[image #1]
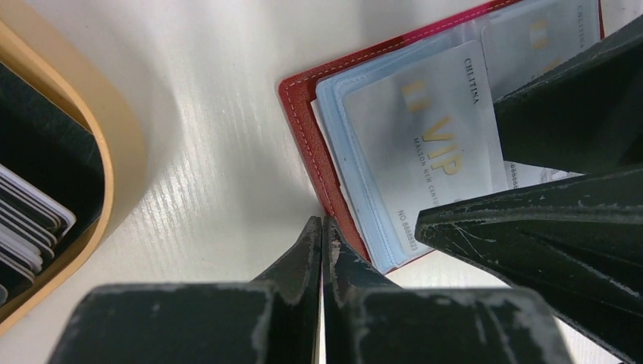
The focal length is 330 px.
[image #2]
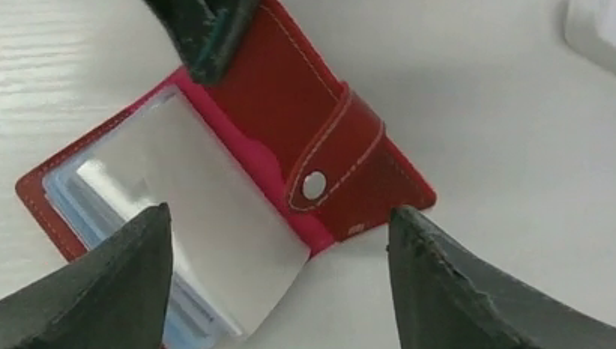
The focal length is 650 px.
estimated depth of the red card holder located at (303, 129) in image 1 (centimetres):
13.7
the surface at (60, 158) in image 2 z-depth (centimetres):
26.7
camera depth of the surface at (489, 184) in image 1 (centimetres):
14.5
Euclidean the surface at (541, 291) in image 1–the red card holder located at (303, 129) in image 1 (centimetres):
10.1
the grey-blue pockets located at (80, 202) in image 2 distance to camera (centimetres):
24.9
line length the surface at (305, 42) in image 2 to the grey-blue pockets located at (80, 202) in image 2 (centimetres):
10.6
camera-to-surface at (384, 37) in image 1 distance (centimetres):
13.8
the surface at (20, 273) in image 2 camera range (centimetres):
26.1
